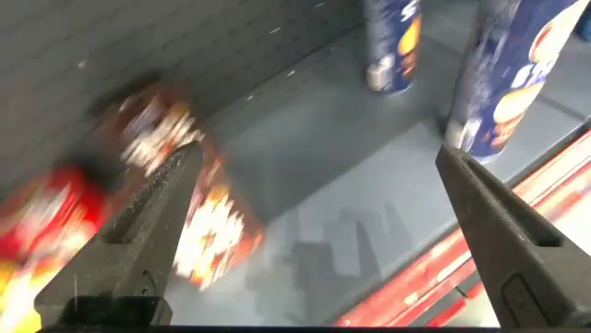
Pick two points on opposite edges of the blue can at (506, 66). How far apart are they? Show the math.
Actual span ~ 7.6 cm
Edges: (468, 45), (542, 85)
Span in the image = sqrt((542 - 468)**2 + (85 - 45)**2) = 84 px
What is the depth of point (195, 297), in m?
0.328
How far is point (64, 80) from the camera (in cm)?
29.6
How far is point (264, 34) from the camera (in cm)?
38.0
